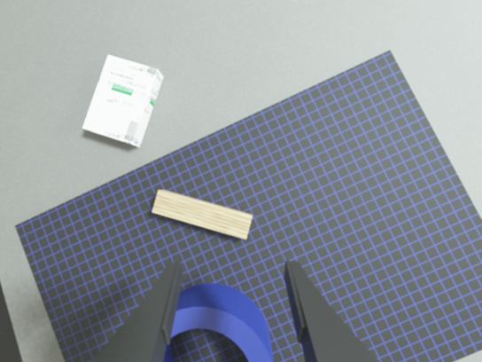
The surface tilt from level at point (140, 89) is 0 deg.
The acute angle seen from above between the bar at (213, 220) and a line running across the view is 15 deg.
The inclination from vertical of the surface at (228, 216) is 89 deg.
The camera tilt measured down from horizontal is 87 deg.
